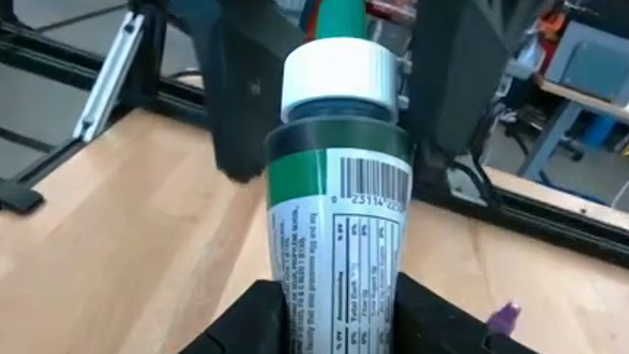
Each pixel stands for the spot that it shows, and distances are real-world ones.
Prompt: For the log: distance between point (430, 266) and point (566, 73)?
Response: 1904 mm

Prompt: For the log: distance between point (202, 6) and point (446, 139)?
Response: 89 mm

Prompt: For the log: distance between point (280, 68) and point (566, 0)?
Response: 2241 mm

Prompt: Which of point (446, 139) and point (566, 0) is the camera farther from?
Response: point (566, 0)

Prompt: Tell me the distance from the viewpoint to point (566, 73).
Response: 2046 mm

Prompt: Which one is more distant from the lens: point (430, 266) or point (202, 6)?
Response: point (430, 266)

